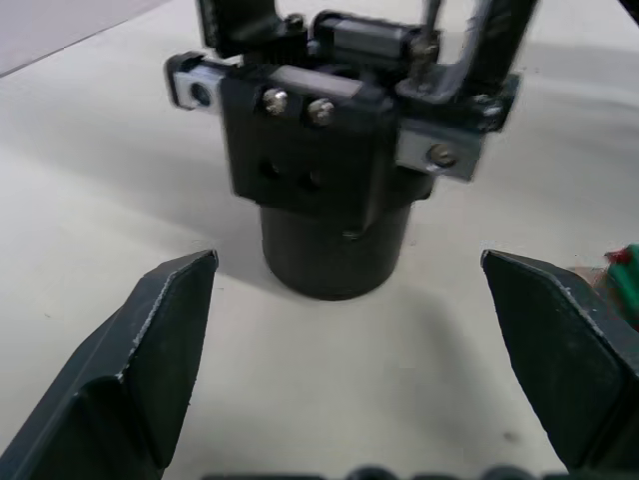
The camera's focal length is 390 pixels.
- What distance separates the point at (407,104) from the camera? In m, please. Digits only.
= 0.079
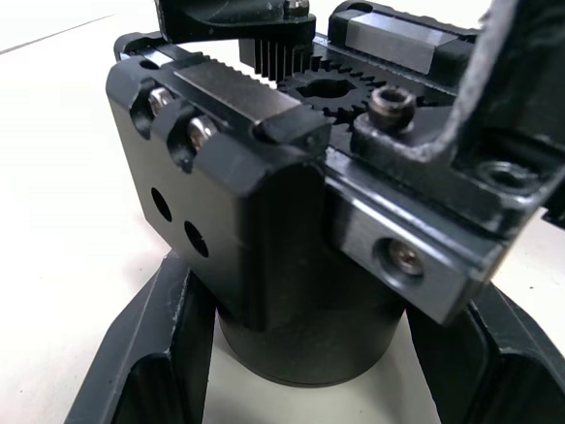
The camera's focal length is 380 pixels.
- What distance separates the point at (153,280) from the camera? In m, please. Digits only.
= 0.068
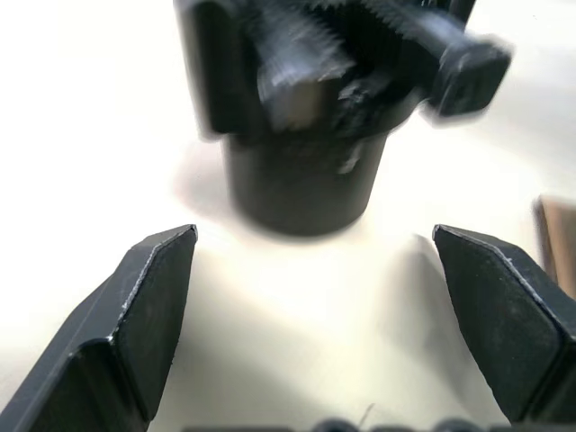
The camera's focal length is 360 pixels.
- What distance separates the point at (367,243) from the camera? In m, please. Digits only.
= 0.109
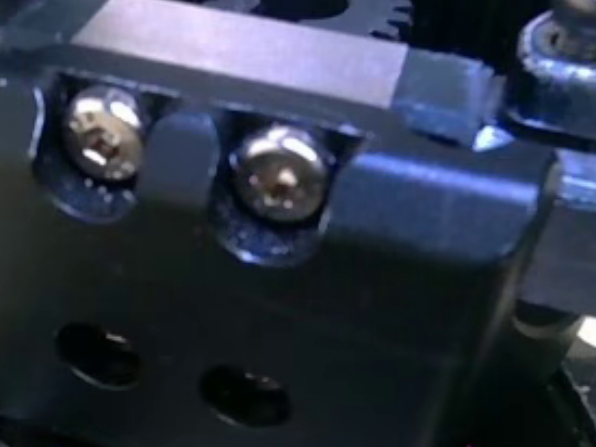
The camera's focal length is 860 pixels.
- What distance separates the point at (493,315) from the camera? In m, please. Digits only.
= 0.050
